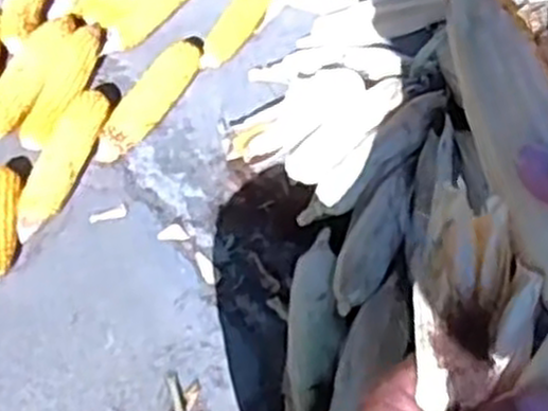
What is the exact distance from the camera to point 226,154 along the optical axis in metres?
1.076

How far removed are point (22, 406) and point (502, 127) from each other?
28.93 inches

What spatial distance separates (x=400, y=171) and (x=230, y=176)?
22.5 cm

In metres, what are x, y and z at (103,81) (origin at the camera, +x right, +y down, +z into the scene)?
(-0.231, -0.177, 1.171)

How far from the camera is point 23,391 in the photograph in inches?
38.29

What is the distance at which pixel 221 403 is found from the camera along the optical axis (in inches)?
37.39

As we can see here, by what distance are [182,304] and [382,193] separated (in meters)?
0.269

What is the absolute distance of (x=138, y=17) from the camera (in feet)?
3.906

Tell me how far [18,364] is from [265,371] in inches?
10.70

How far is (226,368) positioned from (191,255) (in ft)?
0.485

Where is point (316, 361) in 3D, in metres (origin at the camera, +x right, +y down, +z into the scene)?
(0.051, 0.167, 0.910)

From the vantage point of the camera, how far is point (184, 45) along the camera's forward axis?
1.164 meters

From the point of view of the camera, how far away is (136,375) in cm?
97.0

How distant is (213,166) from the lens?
109.3cm

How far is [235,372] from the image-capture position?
3.169 feet

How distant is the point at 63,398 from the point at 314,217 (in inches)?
13.14

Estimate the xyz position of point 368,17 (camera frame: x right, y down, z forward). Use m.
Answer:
(0.131, -0.263, 1.101)

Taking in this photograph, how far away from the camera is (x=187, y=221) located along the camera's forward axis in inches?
41.63
